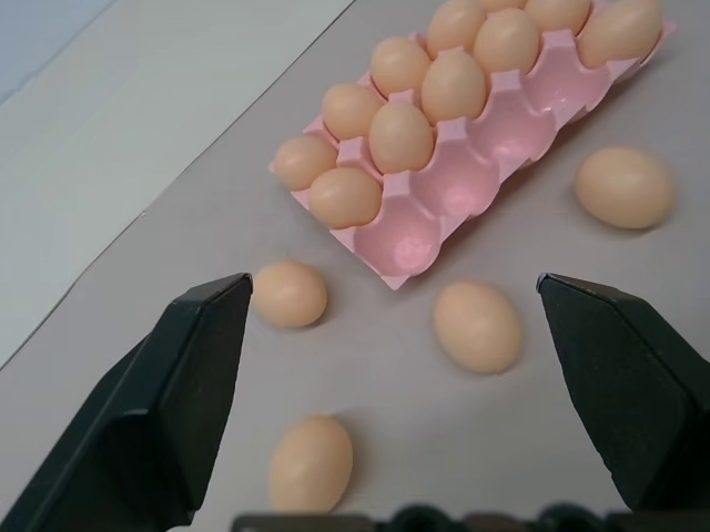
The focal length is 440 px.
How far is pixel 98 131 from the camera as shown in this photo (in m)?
0.449

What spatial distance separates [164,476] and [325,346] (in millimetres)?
192

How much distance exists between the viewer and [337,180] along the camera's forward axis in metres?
0.254

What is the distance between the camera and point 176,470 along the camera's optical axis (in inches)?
2.49

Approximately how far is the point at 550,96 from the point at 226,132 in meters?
0.256

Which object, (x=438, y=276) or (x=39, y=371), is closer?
(x=438, y=276)

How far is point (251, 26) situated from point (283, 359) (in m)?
0.360

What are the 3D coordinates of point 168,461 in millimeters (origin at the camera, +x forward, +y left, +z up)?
(62, 27, -28)

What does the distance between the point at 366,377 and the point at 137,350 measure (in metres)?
0.181

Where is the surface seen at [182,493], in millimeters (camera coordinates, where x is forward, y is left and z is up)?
(66, 26, -35)

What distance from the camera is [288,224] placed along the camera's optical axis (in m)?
0.305

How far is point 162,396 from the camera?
59 mm

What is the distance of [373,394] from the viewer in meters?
0.231

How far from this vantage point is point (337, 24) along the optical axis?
394 millimetres

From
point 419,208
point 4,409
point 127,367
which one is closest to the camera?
point 127,367

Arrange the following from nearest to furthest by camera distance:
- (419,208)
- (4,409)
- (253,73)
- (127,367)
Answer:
(127,367) → (419,208) → (4,409) → (253,73)

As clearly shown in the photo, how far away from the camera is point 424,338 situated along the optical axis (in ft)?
0.780

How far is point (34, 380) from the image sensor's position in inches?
12.41

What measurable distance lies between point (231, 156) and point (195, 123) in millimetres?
70

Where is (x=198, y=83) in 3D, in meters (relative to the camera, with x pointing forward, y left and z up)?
(0.426, 0.154, 0.181)

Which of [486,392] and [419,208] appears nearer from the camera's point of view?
[486,392]

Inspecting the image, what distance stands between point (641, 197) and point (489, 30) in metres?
0.138
